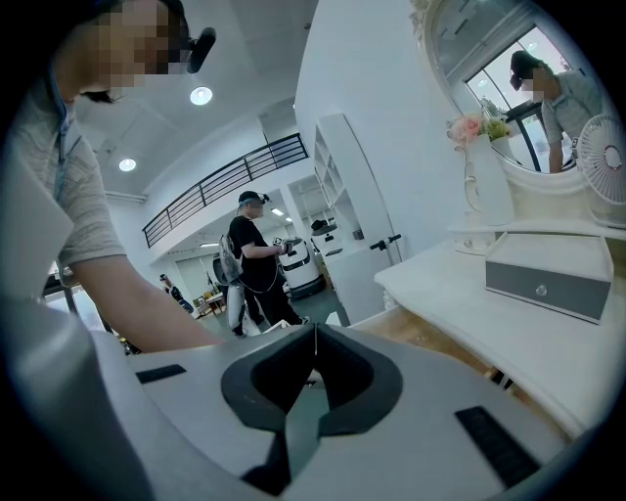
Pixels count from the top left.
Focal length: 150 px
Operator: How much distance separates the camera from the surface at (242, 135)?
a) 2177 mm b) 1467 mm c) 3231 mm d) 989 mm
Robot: c
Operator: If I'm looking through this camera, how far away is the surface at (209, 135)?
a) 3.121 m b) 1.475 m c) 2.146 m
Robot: a
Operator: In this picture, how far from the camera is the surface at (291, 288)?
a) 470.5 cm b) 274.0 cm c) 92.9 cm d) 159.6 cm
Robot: b
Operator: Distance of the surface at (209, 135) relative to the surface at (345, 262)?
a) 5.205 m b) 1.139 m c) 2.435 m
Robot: a
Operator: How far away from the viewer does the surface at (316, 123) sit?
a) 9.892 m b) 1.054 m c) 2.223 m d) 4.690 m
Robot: b
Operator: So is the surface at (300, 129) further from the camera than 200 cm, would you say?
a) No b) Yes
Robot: b
